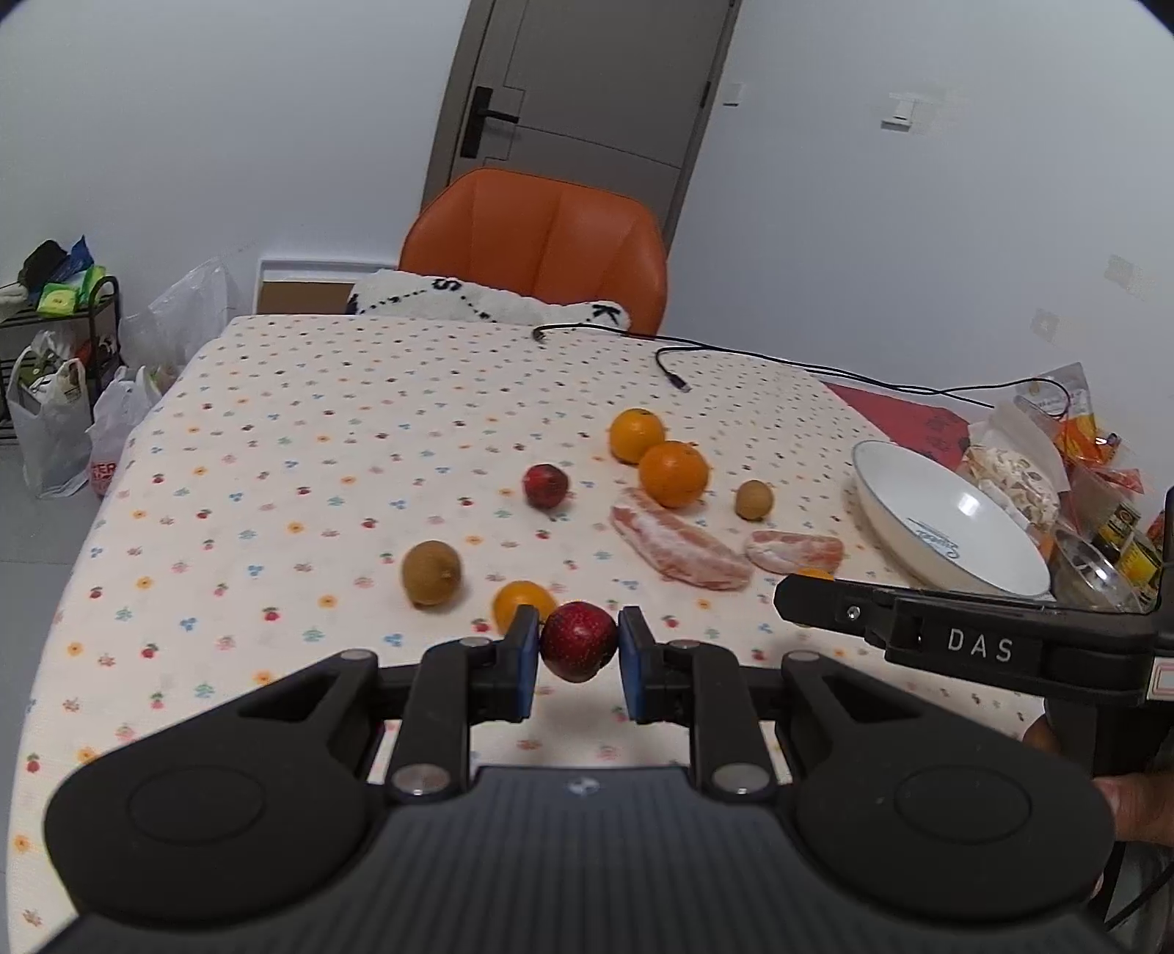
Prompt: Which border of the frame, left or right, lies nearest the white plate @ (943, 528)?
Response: Right.

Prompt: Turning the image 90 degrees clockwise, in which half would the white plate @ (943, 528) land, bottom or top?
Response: Bottom.

